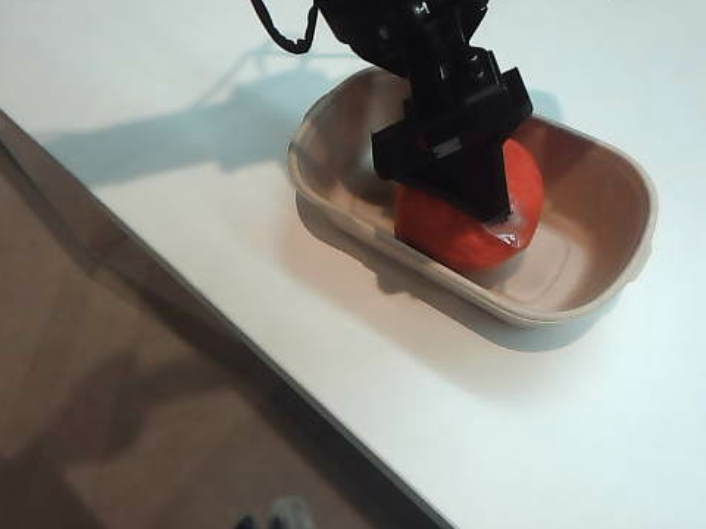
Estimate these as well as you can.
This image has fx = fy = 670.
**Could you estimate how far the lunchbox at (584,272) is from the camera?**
I'd estimate 37.0 centimeters.

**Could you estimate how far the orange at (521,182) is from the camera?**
I'd estimate 33.9 centimeters.

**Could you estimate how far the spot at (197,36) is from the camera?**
I'd estimate 49.3 centimeters.

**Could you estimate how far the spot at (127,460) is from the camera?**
I'd estimate 102.8 centimeters.

